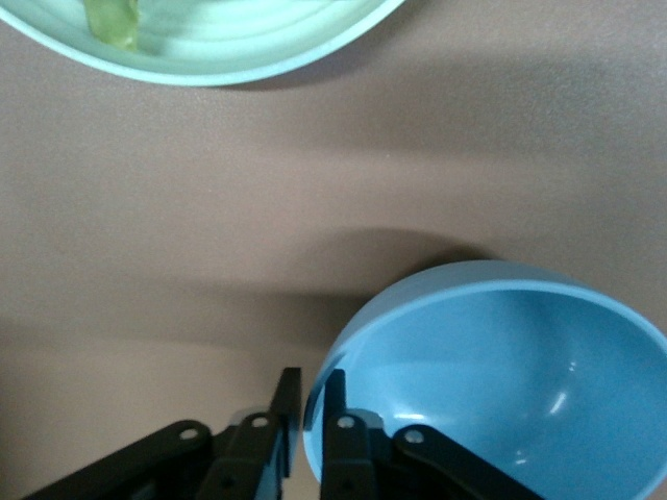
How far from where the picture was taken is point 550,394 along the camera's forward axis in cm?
18.5

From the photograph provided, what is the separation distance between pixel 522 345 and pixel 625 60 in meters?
0.12

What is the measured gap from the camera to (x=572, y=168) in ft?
0.53

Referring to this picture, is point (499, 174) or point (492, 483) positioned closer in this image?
point (492, 483)

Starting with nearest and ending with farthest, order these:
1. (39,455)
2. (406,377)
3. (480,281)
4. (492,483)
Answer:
(492,483) → (480,281) → (406,377) → (39,455)

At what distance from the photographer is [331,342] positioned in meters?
0.20

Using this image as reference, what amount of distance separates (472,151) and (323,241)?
0.236 feet

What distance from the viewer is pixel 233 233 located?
180 millimetres

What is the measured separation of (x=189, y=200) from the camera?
0.575 feet

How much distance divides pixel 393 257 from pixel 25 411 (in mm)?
233

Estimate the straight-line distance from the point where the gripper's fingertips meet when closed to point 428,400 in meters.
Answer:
0.07

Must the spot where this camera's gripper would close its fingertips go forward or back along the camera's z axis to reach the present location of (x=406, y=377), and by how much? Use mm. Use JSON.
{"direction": "forward", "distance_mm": 35}

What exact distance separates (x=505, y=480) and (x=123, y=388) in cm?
20.5

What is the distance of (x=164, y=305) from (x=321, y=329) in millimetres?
78

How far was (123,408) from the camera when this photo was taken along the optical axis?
0.750ft

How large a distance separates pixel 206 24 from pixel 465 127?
0.10 meters

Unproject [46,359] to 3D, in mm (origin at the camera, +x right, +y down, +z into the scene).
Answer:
(-157, 57, 217)

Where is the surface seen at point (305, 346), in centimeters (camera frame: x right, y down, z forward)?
(-1.6, 4.6, 20.3)

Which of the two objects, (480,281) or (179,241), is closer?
(480,281)

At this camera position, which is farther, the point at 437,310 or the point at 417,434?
the point at 437,310

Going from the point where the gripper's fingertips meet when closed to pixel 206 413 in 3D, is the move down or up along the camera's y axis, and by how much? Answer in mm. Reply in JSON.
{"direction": "down", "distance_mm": 27}

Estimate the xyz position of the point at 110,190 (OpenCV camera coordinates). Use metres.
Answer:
(-0.099, -0.028, 0.175)

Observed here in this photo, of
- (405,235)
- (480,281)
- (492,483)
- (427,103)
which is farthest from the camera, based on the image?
(405,235)

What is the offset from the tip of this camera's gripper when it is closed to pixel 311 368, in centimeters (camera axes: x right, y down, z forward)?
(-0.3, -0.3, 4.5)

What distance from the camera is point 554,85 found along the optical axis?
0.15 meters

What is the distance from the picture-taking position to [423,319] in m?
0.19

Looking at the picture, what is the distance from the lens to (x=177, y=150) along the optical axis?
16.6cm
